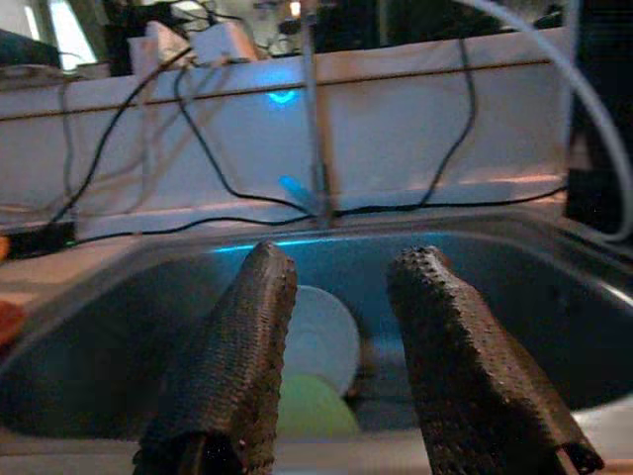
The camera sees point (406,118) at a depth of 565 mm.
The z-distance from the camera to point (74,124) is 591 mm.
Comparing how far point (310,365) and point (25,226) are from the camera, the farther is point (25,226).
The range from the camera to point (331,291) is 553 mm.
From the viewpoint of this photo, point (324,166) is 548 mm away.
